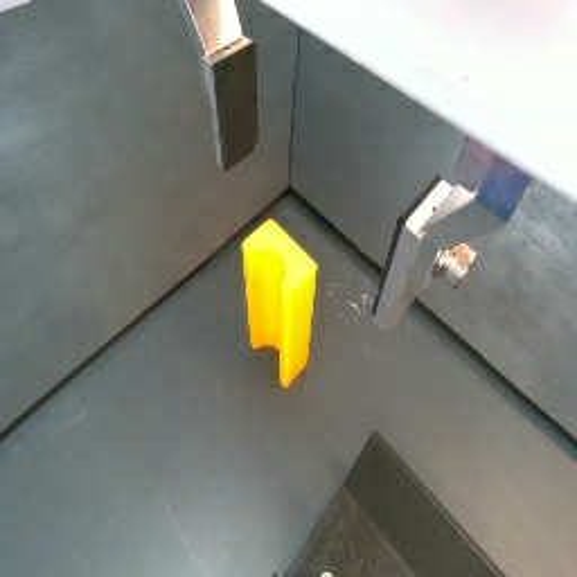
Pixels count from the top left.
**which is nearer, point (373, 400) or point (397, 515)
Tell me briefly.**
Closer: point (397, 515)

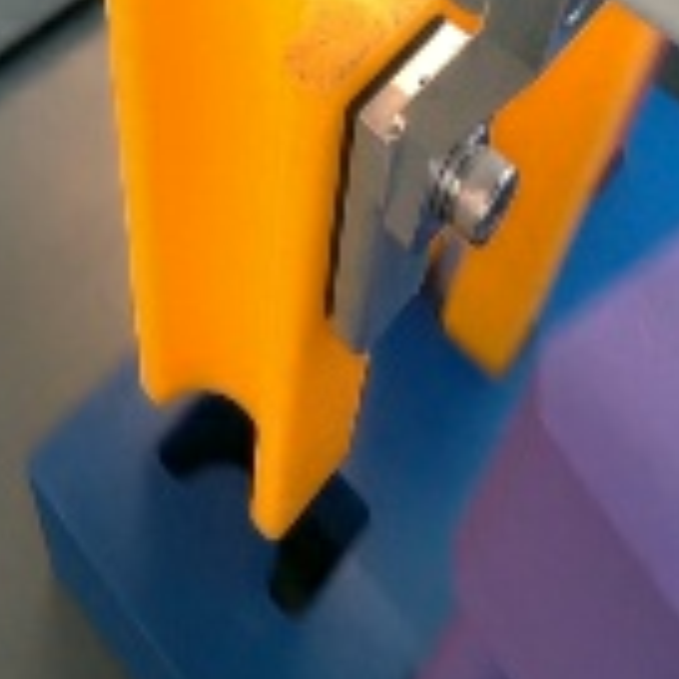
**which is nearer, point (142, 112) or point (571, 292)
Tell me briefly.**
Closer: point (142, 112)

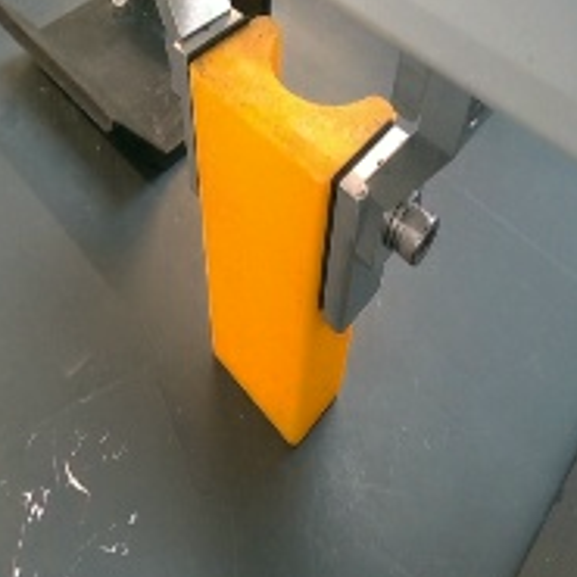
**which is nearer, point (431, 519) or point (450, 341)
Tell me briefly.**
Closer: point (431, 519)

